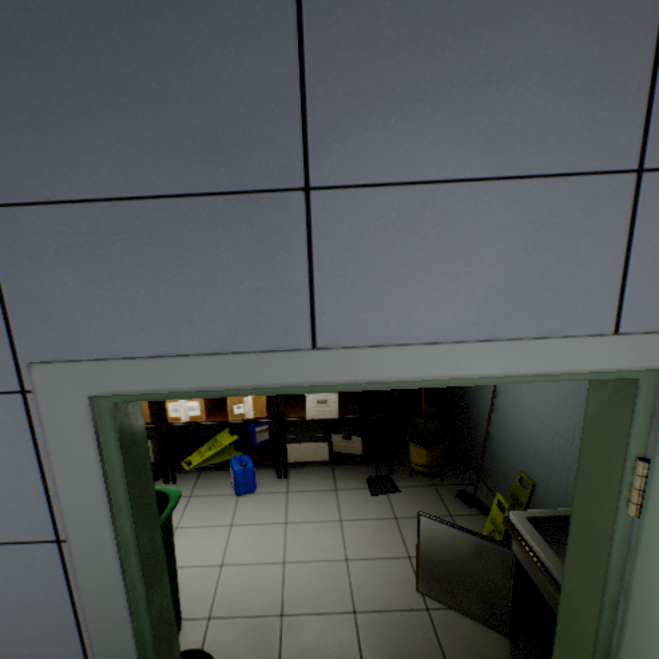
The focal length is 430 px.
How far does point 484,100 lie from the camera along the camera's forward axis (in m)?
1.07

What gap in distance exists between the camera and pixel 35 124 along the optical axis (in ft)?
3.29

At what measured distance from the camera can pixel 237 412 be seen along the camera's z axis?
433 centimetres

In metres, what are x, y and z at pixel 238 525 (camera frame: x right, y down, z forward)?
(-0.84, 1.80, 3.73)

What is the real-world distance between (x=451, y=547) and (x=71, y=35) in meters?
2.97

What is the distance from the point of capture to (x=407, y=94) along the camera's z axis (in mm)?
1057

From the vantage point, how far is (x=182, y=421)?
4.32 metres

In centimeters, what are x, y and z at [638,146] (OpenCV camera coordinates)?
(74, -43, 112)

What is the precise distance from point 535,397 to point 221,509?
2941 millimetres

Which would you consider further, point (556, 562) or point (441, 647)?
point (441, 647)

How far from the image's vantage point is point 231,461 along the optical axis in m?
4.21

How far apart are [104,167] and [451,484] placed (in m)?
4.27

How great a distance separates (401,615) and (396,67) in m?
3.11

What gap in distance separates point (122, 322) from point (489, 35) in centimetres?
112

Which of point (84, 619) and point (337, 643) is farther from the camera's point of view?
point (337, 643)

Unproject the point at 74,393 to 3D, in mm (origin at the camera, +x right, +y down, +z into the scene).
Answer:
(-701, 177, 1112)

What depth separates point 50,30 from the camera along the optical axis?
97 cm

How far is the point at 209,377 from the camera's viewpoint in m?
1.13

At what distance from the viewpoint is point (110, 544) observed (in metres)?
1.21

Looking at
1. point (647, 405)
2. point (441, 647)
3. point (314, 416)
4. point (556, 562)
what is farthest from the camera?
point (314, 416)

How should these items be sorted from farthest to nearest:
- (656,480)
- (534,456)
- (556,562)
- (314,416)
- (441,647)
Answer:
1. (314,416)
2. (534,456)
3. (441,647)
4. (556,562)
5. (656,480)

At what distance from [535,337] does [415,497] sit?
338cm

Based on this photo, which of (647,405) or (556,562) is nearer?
(647,405)
